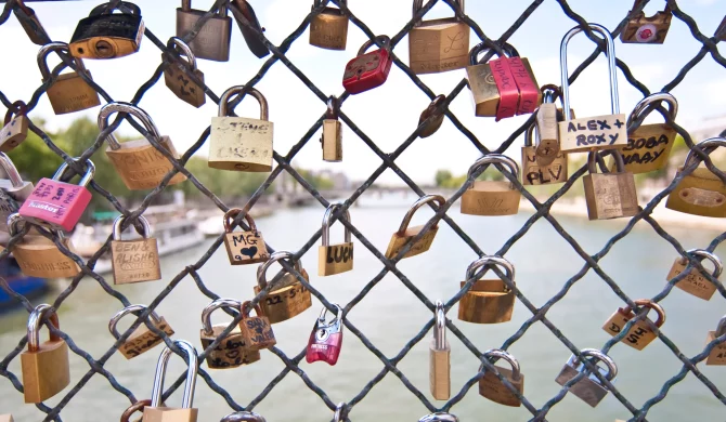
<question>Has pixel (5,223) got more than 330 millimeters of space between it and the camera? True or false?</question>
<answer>true</answer>
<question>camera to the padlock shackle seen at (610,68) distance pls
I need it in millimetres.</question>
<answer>462</answer>
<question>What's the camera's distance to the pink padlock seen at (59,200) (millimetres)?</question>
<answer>460</answer>
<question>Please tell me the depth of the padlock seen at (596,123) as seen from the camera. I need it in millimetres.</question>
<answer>441</answer>
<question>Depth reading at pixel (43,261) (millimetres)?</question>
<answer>492</answer>
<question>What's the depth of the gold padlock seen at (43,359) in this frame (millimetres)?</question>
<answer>481</answer>
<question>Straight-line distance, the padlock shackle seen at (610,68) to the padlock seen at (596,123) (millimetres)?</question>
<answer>45</answer>
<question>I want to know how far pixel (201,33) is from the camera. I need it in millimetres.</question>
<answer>472</answer>
